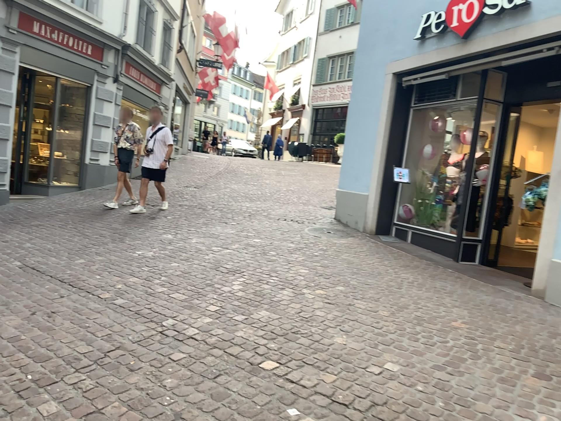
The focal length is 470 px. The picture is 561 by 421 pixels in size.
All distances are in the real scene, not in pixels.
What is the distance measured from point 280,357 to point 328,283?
1.72 meters

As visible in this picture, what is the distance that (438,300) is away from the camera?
414 cm

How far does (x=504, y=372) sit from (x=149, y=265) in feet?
11.1

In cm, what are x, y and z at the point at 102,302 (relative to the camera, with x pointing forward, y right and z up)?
(368, -136, -72)

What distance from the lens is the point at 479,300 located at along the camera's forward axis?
422cm

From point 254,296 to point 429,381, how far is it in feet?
5.67

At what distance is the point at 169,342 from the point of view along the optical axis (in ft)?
9.86

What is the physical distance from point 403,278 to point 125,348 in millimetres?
2954

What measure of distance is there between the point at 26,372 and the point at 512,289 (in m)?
4.34

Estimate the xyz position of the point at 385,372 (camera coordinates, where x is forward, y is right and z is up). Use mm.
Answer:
(2703, 633, -935)

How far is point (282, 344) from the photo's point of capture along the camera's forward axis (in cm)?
303

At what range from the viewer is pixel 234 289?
412 centimetres

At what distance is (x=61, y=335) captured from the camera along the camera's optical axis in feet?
10.0

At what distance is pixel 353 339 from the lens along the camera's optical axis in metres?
3.16

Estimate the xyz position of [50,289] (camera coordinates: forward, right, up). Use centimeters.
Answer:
(395, -190, -66)

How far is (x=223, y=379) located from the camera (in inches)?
101

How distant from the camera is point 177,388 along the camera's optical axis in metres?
2.45
